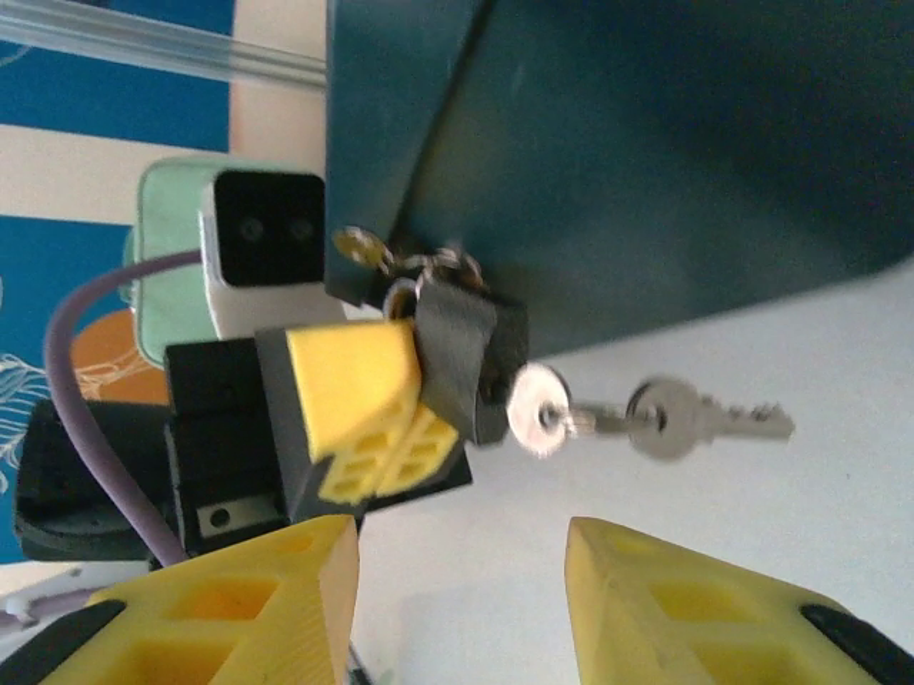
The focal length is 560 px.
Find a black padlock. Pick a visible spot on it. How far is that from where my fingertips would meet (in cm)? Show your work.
Where the fingertips would meet: at (462, 543), depth ≈ 9.4 cm
Black padlock: at (471, 331), depth ≈ 11.8 cm
Ahead = object depth - fingertip depth = 11.8 - 9.4 = 2.4 cm
Right of the fingertips ≈ 0.2 cm
Down from the fingertips ≈ -3.6 cm
Total distance = √(ahead² + right² + down²) = √(2.4² + 0.2² + (-3.6)²) = 4.3 cm
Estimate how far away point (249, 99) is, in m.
0.78
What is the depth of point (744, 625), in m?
0.06
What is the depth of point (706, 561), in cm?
7.4
